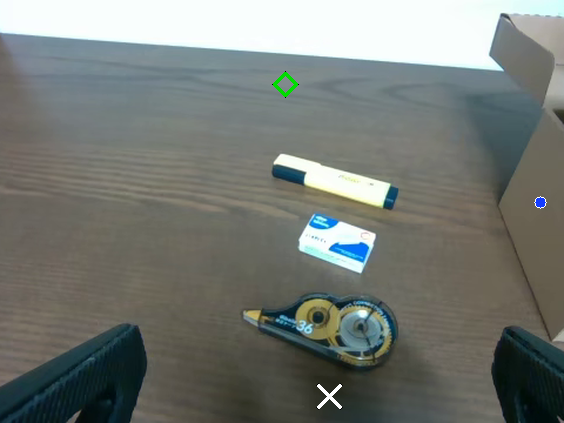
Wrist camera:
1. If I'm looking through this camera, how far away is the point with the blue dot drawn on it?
10.4 inches
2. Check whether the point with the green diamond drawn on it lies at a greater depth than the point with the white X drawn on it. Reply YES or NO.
YES
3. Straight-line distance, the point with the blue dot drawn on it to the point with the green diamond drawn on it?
13.7 inches
